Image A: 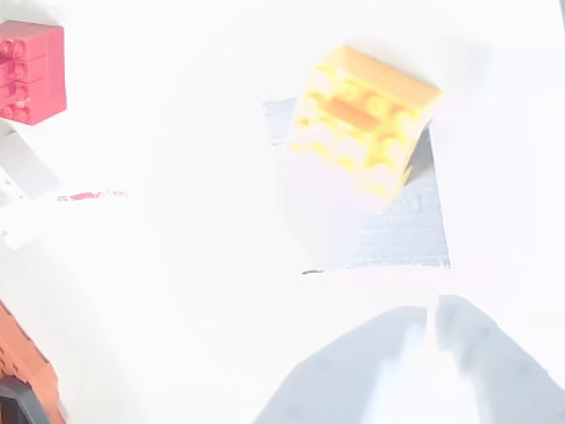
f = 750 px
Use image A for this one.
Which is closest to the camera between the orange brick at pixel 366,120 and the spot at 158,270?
The orange brick at pixel 366,120

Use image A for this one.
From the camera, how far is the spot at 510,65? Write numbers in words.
One hundred eighty-eight millimetres

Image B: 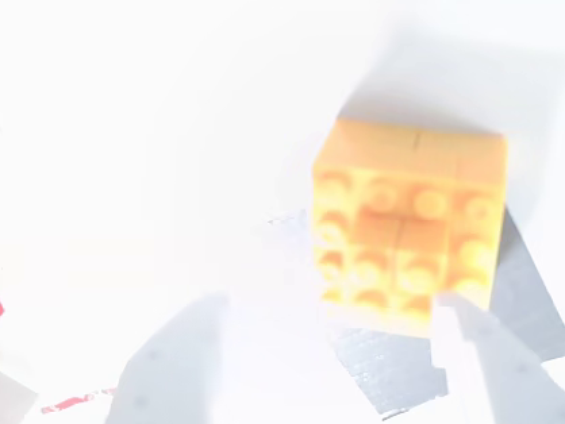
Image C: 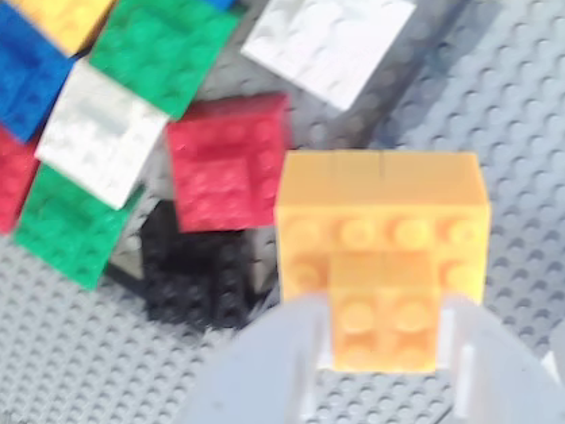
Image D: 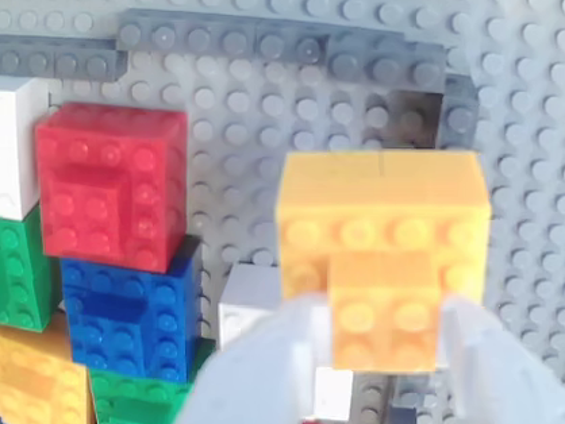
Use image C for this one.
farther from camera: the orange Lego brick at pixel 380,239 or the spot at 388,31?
The spot at 388,31

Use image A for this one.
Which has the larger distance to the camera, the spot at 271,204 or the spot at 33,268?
The spot at 33,268

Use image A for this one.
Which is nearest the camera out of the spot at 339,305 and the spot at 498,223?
The spot at 498,223

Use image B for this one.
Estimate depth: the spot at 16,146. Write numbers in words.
One hundred sixty-seven millimetres

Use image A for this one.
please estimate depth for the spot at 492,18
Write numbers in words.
One hundred eighty-five millimetres

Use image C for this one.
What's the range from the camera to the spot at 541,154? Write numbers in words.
Two hundred seven millimetres

